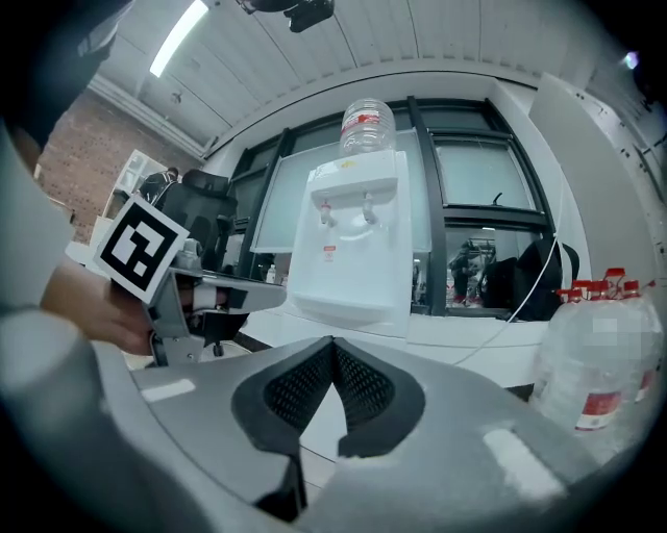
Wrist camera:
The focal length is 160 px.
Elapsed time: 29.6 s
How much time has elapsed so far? The elapsed time is 29.6 s.
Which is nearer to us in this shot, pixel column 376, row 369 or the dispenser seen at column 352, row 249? pixel column 376, row 369
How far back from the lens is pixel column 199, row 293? 11.3cm
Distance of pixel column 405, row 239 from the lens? 29.3cm
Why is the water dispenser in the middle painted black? It isn't black; the water dispenser is white.
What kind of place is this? It looks like an indoor office or workspace with large windows and a brick wall.
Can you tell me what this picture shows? A fisheye view over a gripper's jaws shows a white water dispenser with a clear bottle on top, standing in front of dark-framed windows, with more plastic bottles on the right and a hand holding a device with a black-and-white marker on the left.
